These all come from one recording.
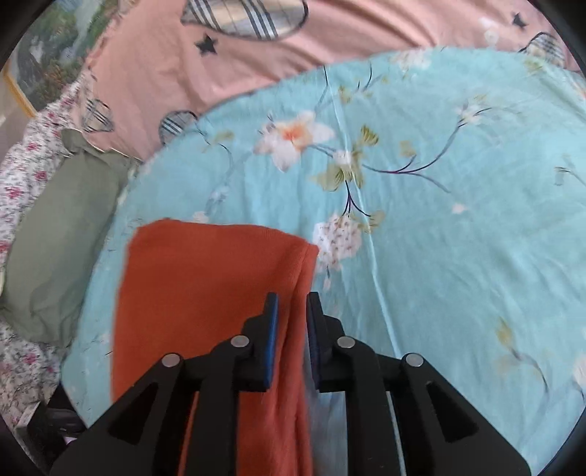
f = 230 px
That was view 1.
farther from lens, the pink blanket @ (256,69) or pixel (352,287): pink blanket @ (256,69)
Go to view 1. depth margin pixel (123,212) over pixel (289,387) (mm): 327
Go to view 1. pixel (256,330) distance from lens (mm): 90
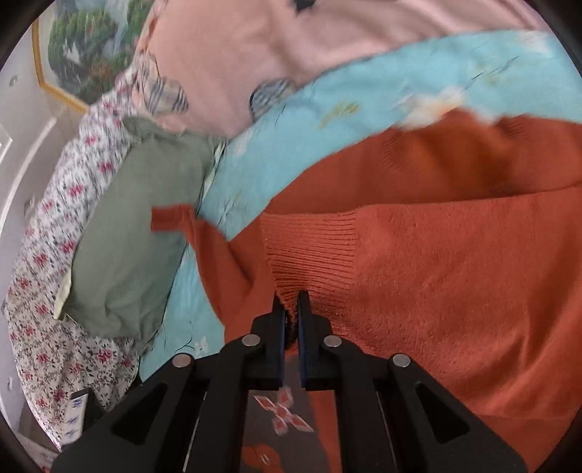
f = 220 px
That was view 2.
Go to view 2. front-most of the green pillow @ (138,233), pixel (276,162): pixel (276,162)
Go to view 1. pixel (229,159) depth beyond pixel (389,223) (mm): 135
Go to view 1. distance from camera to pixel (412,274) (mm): 138
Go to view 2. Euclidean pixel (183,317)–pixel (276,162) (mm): 342
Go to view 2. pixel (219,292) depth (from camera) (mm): 291
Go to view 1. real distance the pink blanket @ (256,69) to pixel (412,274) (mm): 385
